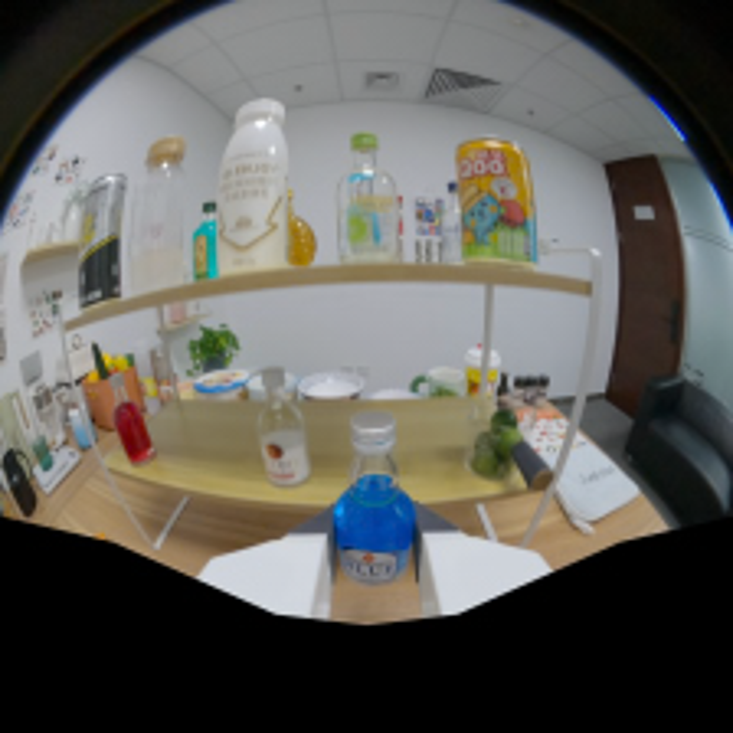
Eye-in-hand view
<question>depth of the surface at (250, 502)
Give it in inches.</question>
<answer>It's roughly 8.0 inches from the lens.</answer>
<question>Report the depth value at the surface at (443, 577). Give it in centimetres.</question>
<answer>Around 6.2 centimetres.</answer>
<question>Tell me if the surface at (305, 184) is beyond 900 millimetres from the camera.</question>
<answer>Yes.</answer>
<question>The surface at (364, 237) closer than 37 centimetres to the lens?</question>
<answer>Yes.</answer>
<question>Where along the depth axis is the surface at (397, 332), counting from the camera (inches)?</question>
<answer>Estimated at 80.1 inches.</answer>
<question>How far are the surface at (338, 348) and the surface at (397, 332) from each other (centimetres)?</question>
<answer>Best guess: 44.2 centimetres.</answer>
